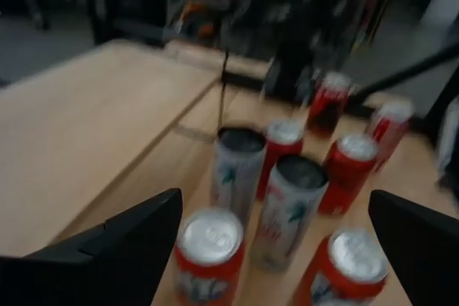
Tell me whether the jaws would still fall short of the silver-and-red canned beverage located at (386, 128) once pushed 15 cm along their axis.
yes
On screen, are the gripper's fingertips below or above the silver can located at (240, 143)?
The gripper's fingertips appear below the silver can located at (240, 143) in the photo.
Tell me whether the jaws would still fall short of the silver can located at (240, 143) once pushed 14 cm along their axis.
yes
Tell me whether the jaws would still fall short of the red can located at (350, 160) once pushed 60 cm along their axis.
no
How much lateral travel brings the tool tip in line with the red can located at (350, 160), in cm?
Around 11.8 cm to the right.
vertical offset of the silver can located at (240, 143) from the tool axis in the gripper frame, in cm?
The up/down move of the end effector in its own frame that lines it up with the silver can located at (240, 143) is 3.2 cm down.
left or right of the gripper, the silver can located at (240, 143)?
Left for the silver can located at (240, 143).
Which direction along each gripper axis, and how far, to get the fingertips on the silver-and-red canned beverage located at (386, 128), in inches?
Move the gripper 8.5 in to the right, 2.4 in down and 14.3 in forward.
